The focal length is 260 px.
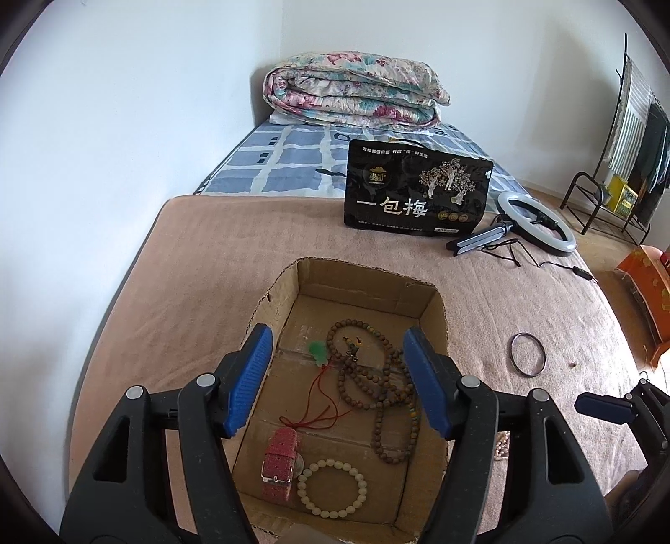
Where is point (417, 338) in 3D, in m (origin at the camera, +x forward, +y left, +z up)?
(0.105, -0.035, -0.032)

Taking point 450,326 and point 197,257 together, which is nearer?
point 450,326

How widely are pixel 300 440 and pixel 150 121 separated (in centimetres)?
52.2

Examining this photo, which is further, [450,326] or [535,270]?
[535,270]

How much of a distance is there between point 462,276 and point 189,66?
2.247 ft

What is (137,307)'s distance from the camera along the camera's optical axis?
27.4 centimetres

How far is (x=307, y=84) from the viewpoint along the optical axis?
0.791m

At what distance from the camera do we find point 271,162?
64.2cm

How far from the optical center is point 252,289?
319 millimetres

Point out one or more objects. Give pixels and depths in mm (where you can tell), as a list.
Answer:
- pale bead bracelet [333,488]
- brown bead necklace [377,377]
- red-strapped watch [282,465]: 134 mm
- cardboard box [436,310]: 257 mm

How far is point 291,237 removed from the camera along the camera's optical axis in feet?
1.299

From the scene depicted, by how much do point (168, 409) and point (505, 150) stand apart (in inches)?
78.42

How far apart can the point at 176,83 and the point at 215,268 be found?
0.405m

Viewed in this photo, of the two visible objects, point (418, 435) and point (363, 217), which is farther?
point (363, 217)

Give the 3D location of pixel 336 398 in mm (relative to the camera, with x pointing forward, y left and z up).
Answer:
(228, 0, -131)

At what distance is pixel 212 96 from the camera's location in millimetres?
519

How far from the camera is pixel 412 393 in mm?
228

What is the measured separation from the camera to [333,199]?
1.573 feet
